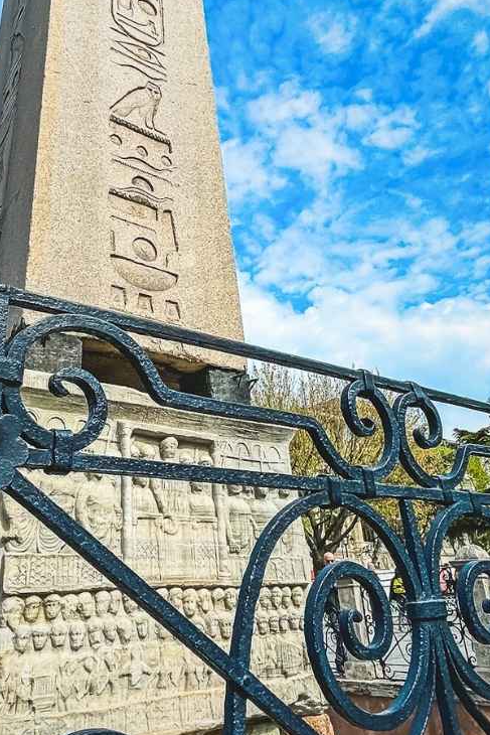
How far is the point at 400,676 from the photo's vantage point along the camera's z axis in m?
8.43

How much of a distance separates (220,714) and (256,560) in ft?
5.51

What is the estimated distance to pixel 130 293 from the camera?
3184mm

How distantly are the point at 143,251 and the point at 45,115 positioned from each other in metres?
0.89

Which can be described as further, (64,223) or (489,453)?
(64,223)

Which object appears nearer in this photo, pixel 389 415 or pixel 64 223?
pixel 389 415

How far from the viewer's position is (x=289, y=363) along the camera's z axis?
5.68ft

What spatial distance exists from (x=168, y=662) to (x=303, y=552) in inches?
36.4

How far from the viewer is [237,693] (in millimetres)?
1210

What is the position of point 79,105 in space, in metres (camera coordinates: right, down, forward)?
(-0.92, -1.46, 3.40)

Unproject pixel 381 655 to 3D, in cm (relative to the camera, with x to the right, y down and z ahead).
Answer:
(24, 52, 125)

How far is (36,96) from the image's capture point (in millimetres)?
3343

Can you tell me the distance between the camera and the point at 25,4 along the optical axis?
4134mm

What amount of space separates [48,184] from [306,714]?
274 cm

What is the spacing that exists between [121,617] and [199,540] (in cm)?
51

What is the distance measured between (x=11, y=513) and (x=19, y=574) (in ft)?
0.70

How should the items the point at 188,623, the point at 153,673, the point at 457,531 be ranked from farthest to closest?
the point at 457,531 → the point at 153,673 → the point at 188,623

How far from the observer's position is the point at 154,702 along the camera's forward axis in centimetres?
253

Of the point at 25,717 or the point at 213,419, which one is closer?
the point at 25,717

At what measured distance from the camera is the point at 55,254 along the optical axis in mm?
2967

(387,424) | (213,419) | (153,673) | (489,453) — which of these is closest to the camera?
(387,424)

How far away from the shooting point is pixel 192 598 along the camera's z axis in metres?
2.78

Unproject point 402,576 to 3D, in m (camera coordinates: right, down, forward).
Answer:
(0.35, 0.47, 1.56)
